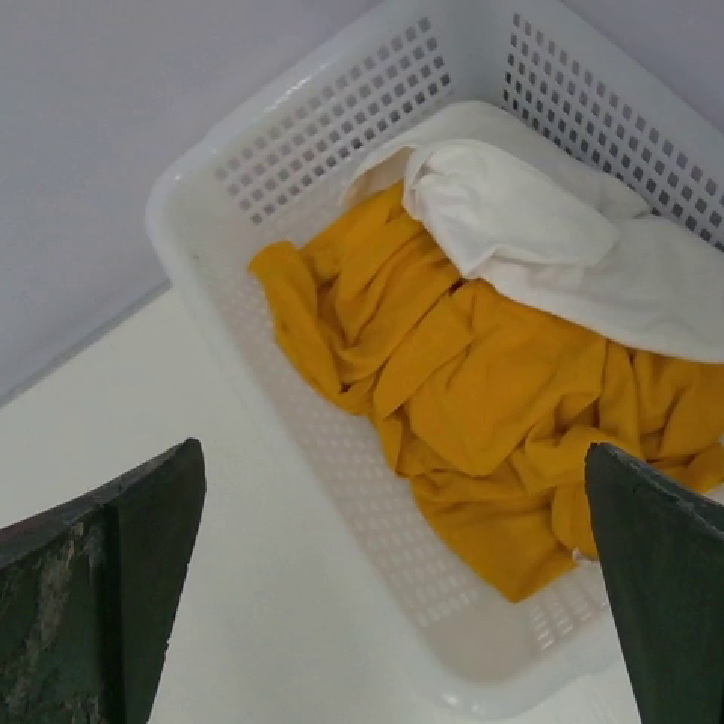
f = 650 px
Q: The crumpled orange t-shirt at [480, 392]: nearer than 5 inches to the end effector's fingertips?
A: no
Q: Along the tool's pointing axis, how far past the tip is the white basket at [270, 144] in inches?
A: 11.1 inches
Q: how far left-right is the white basket at [270, 144] relative to the hand
[inches]
A: 3.2 inches left
Q: Determine whether the white t-shirt at [570, 249] is within 5 inches of the end-effector fingertips.
A: no
